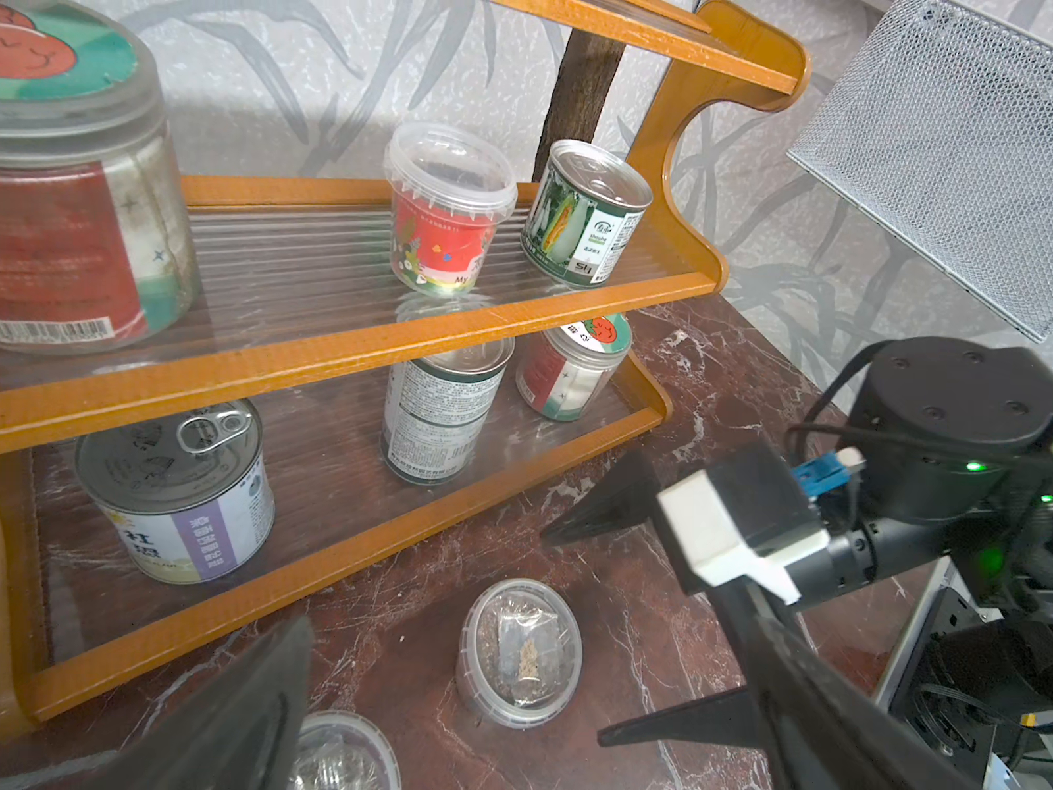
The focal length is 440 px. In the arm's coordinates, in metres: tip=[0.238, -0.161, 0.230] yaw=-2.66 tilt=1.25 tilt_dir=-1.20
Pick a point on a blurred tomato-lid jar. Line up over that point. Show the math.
Blurred tomato-lid jar: pixel (29, 205)
Where the gripper would land: (394, 765)
Gap right in the picture ~ -0.153 m
Gap up in the picture ~ 0.099 m
Picture right, in the arm's axes = (cos(yaw), sin(yaw)) = (cos(-2.66), sin(-2.66)) = (-0.886, -0.463)
Picture up, in the arm's axes = (-sin(yaw), cos(yaw)) = (0.463, -0.886)
Move = gap right * picture right + gap up * picture up = -0.153 * (-0.886, -0.463) + 0.099 * (0.463, -0.886) = (0.181, -0.017) m
Target = tip + move = (0.238, -0.161) + (0.181, -0.017) = (0.419, -0.178) m
Length of the move = sqrt(0.181**2 + (-0.017)**2) = 0.182 m
Lined up already (within 0.02 m)? 0.182 >= 0.02, so no
